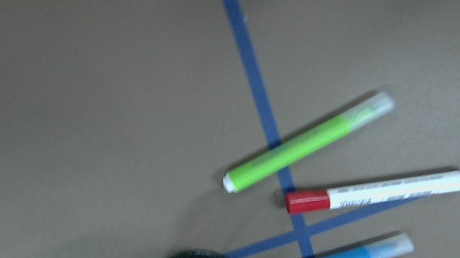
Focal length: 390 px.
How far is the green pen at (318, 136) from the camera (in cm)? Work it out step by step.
Physical size: about 13.5 cm
Edge pixels: (223, 186), (392, 99)
Apparent size = sqrt((392 - 223)^2 + (186 - 99)^2) = 190 px
Depth = focal length * physical size / apparent size = 390 * 13.5 / 190 = 27.7 cm
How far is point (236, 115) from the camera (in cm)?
27.8
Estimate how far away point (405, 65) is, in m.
0.275
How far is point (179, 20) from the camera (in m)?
0.255
